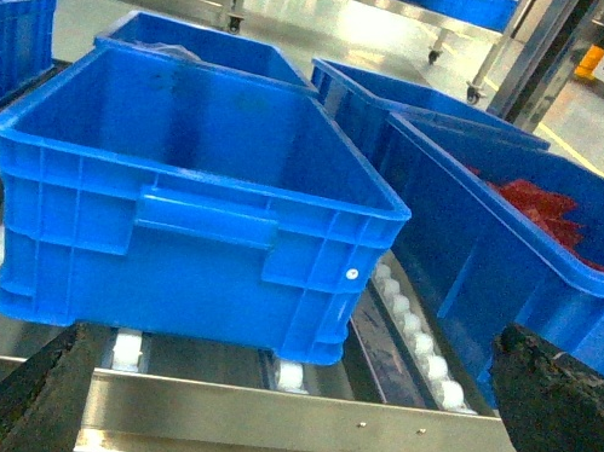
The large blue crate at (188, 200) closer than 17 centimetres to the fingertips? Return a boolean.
False
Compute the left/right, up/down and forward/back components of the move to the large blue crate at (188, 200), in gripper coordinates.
Left by 5.2 centimetres, down by 8.1 centimetres, forward by 23.1 centimetres
